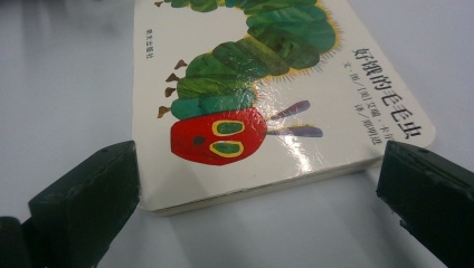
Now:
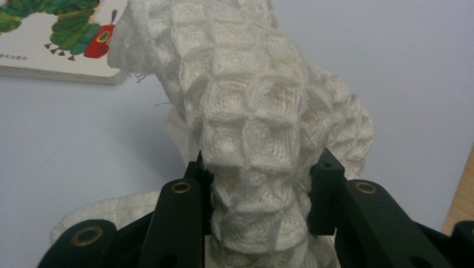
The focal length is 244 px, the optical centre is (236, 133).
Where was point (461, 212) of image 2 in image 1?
out of view
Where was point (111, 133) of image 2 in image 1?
out of view
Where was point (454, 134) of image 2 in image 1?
out of view
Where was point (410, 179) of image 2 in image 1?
out of view
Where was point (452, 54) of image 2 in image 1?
out of view
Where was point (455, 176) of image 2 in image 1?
out of view
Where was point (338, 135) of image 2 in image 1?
out of view
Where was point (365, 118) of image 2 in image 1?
out of view
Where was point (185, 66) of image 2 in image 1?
out of view
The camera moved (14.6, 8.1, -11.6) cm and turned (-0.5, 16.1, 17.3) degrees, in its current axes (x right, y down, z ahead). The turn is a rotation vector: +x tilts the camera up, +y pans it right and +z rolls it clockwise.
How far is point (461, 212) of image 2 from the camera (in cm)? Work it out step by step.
In image 1: out of view, so can't triangulate
Estimated depth: about 15.7 cm
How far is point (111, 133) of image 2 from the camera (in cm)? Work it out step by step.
In image 1: out of view, so can't triangulate
Estimated depth: about 19.0 cm
